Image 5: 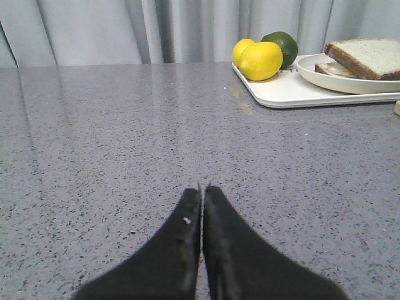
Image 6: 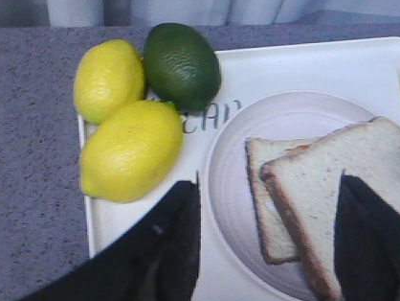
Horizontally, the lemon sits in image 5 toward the right.
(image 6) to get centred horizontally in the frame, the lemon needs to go right.
